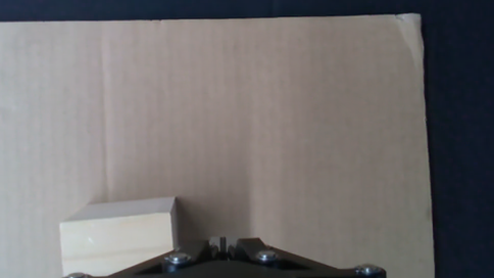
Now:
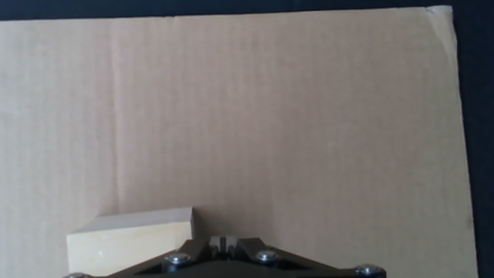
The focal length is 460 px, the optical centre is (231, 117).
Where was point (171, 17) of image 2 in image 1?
[159, 21]
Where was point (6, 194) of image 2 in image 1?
[4, 183]
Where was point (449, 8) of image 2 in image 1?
[418, 16]
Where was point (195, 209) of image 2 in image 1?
[178, 199]
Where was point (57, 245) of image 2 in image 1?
[51, 230]
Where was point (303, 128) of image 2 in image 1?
[279, 126]
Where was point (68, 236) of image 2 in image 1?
[61, 224]
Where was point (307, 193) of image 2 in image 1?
[281, 186]
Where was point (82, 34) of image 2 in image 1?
[74, 35]
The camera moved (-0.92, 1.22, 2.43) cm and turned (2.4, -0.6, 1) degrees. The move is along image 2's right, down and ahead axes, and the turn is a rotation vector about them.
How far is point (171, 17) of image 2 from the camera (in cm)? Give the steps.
Match in image 1: (159, 21)
Lens distortion: small
Without the rotation = (159, 21) rotated by (-2.4, 0.6, -1) degrees = (163, 42)
Disparity in y = 42 - 17 = 25 px
Pixels from centre = 42 - 117 = -75 px
Depth = (focal length × move down - pixels from centre × move ahead) / disparity = (460 × 1.22 - (-75) × 2.43) / 25 = (561.2 - (-182.25)) / 25 = 743.45 / 25 = 29.7 cm
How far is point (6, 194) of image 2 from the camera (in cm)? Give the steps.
Match in image 1: (4, 183)
Lens distortion: small
Without the rotation = (4, 183) rotated by (-2.4, 0.6, -1) degrees = (10, 206)
Disparity in y = 206 - 194 = 12 px
Pixels from centre = 206 - 117 = 89 px
Depth = (focal length × move down - pixels from centre × move ahead) / disparity = (460 × 1.22 - 89 × 2.43) / 12 = (561.2 - 216.27) / 12 = 344.93 / 12 = 28.7 cm
